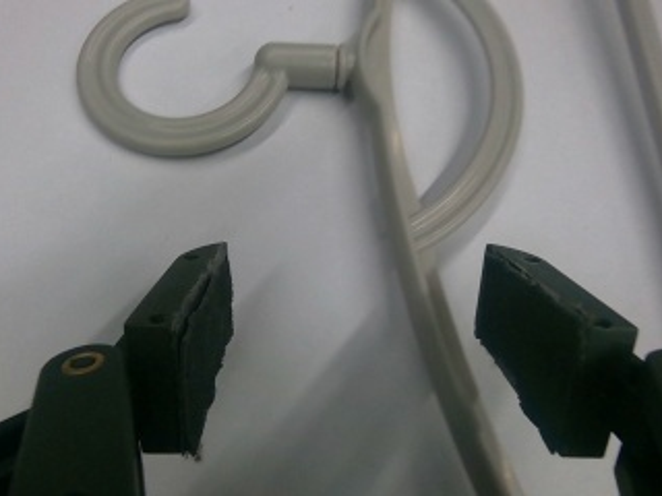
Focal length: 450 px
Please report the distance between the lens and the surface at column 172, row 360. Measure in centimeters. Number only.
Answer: 6.7
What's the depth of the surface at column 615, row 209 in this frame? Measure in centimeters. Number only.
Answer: 15.5
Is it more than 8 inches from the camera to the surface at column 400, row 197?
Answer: nope
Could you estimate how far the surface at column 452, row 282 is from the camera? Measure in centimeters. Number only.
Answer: 13.9
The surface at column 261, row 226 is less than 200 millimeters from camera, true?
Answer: yep
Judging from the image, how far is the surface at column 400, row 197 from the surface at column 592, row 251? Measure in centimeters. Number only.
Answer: 6.6
